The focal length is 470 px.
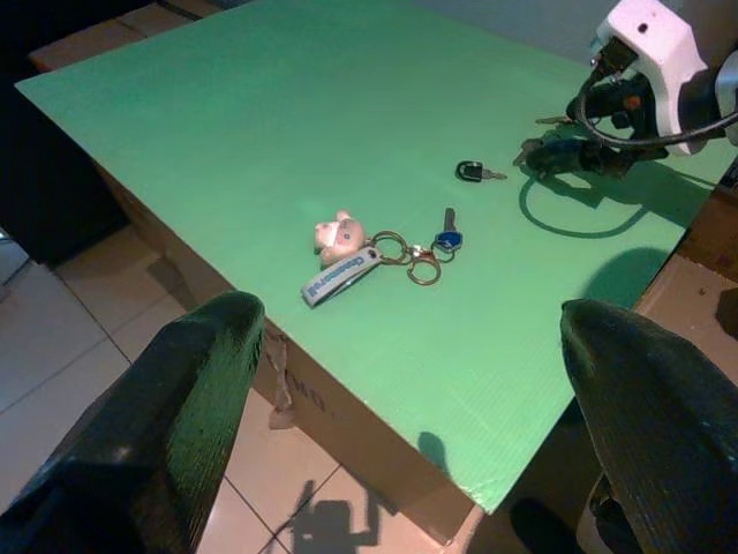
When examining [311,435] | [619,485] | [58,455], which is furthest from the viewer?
[311,435]

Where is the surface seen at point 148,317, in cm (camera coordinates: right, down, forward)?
(-44.7, 7.4, 92.3)

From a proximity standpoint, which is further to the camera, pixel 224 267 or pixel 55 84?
pixel 55 84

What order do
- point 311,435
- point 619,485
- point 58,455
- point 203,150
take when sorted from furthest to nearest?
point 311,435, point 203,150, point 619,485, point 58,455

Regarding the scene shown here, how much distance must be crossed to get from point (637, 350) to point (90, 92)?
1.828 feet

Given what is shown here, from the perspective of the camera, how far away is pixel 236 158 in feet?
1.343

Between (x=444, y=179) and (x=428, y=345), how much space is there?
0.539ft

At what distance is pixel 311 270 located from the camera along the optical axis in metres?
0.331

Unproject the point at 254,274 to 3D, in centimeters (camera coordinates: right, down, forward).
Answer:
(-8.3, -0.5, 32.8)

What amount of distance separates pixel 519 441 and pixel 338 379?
0.359 feet

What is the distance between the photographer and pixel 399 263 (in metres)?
0.336

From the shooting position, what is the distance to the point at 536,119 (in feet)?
1.492

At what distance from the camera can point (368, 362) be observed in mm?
288

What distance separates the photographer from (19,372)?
0.855m

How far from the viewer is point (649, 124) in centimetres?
31.2

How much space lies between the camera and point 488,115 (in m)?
0.458

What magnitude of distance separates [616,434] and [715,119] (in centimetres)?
29.9

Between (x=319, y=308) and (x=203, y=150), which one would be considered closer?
(x=319, y=308)

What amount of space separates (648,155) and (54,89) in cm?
55.5

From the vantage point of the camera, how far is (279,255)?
0.339m

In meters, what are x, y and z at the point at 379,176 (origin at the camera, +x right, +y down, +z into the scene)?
(0.006, -0.089, 0.397)

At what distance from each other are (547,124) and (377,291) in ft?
0.871

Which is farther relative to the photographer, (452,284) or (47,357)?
(47,357)
